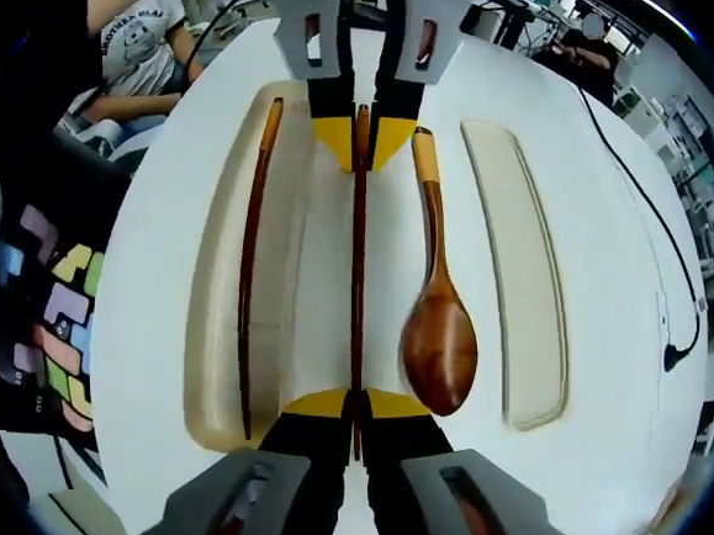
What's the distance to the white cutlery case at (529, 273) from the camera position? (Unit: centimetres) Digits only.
14.6
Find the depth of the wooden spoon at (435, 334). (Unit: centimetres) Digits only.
12.0
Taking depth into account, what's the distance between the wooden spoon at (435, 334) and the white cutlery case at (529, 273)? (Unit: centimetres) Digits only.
8.6
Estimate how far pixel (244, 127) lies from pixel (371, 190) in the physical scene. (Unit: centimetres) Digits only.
11.8
